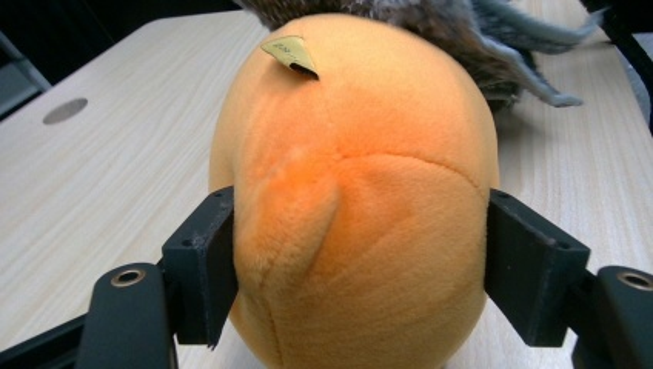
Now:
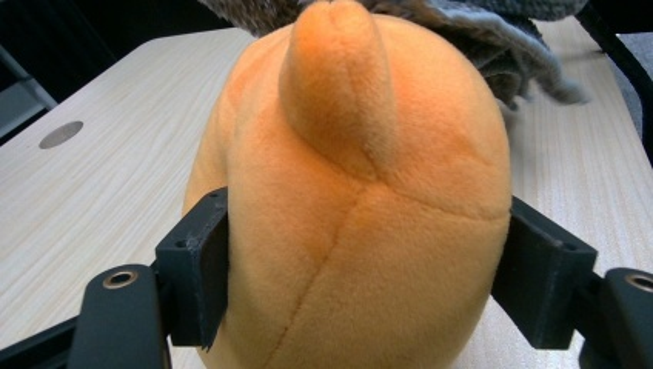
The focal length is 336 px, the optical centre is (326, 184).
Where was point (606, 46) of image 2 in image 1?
[614, 36]
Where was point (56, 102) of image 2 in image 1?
[50, 84]
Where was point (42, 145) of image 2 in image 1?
[46, 121]
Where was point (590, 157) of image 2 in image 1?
[598, 141]
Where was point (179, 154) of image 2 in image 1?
[188, 131]
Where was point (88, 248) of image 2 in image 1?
[98, 219]
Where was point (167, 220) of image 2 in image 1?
[178, 194]
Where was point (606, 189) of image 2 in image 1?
[613, 171]
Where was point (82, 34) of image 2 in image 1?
[79, 16]
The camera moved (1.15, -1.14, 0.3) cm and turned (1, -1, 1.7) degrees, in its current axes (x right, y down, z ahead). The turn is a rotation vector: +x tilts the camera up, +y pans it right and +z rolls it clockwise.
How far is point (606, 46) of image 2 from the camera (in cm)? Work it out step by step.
Match in image 1: (614, 36)
Lens distortion: small
Corrected for the turn = (614, 36) rotated by (-1, 1, -1.7) degrees = (618, 32)
Shift in y = 32 − 46 = -14 px
Pixels from centre = 32 − 184 = -152 px
Depth = (focal length × move down − pixels from centre × move ahead) / shift = (336 × (-1.14) − (-152) × 0.3) / (-14) = (-383.04 − (-45.6)) / (-14) = -337.44 / (-14) = 24.1 cm
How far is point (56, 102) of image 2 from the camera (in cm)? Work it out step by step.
Match in image 1: (50, 84)
Lens distortion: small
Corrected for the turn = (50, 84) rotated by (-1, 1, -1.7) degrees = (58, 100)
Shift in x = 58 − 56 = 2 px, too small to triangulate
Depth ≈ 168.0 cm
